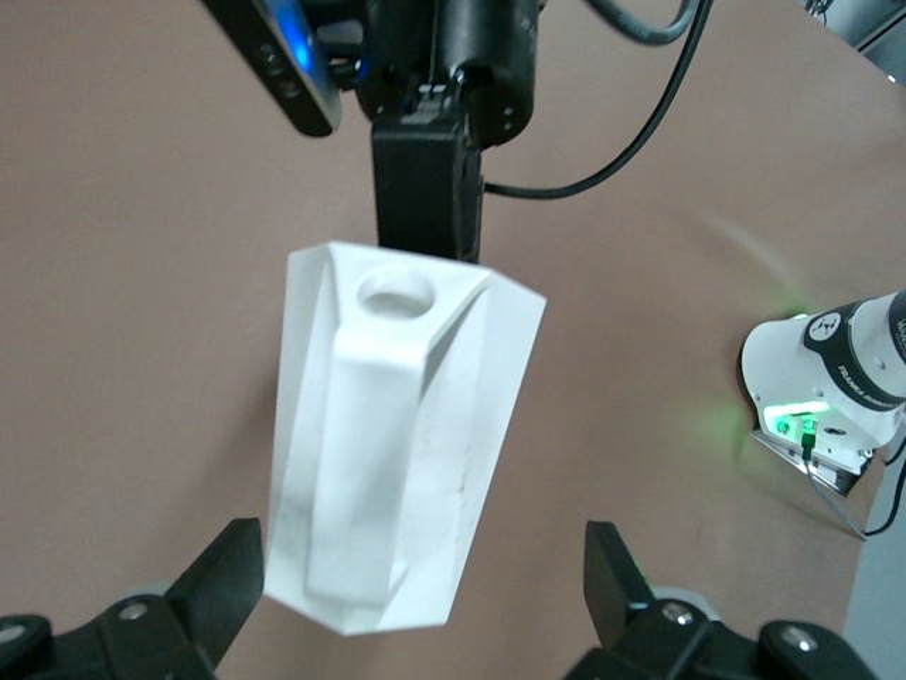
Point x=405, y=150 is 0.387 m above the table.
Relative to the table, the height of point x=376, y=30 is 0.379 m.
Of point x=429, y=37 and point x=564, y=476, point x=564, y=476 is lower.
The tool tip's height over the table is 0.391 m.
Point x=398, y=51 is 0.381 m above the table.
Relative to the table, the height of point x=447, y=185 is 0.384 m.
